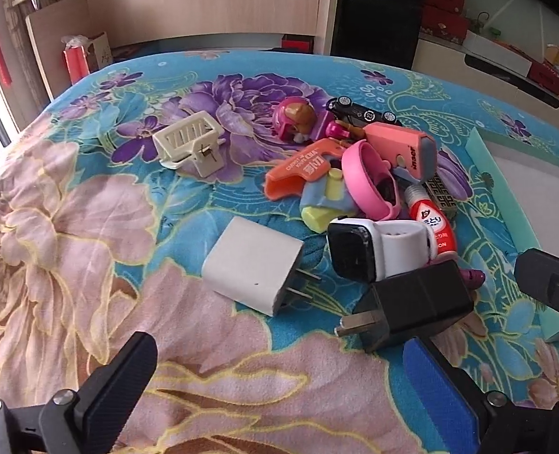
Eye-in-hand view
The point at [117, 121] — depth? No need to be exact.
0.27 m
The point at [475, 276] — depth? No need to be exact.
0.15 m
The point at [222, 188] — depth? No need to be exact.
0.21 m
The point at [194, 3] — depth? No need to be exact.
1.08 m
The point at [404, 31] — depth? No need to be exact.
1.00 m
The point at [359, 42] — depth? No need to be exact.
1.08 m
